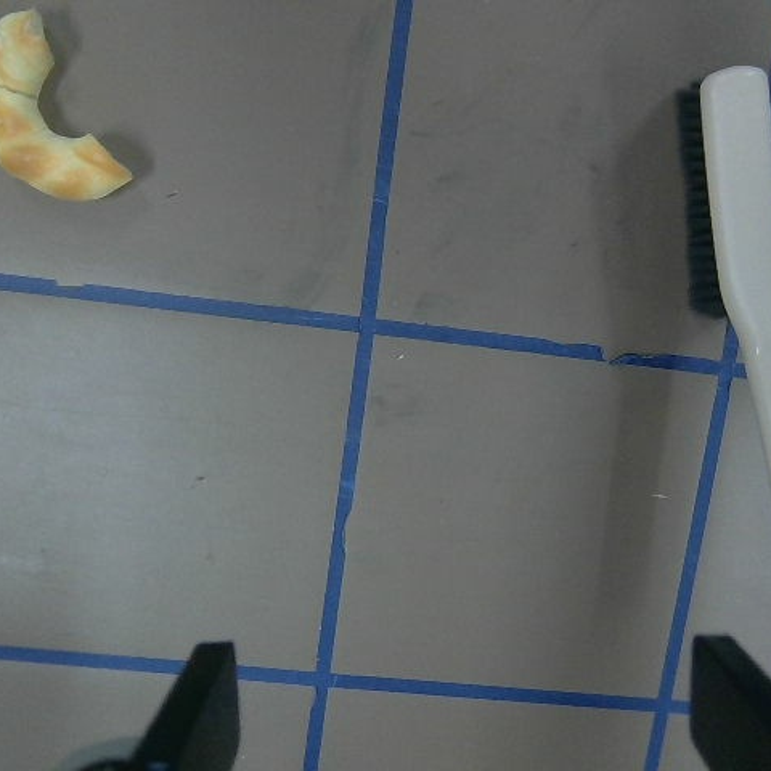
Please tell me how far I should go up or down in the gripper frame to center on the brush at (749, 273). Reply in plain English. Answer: Go 98 millimeters up.
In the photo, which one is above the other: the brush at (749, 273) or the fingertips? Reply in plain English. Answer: In the photo, the brush at (749, 273) is above the fingertips.
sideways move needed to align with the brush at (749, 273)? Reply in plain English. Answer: 186 millimeters right.
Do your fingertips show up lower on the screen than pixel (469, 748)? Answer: No.
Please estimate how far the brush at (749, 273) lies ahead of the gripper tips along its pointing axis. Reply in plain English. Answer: 279 millimeters ahead.
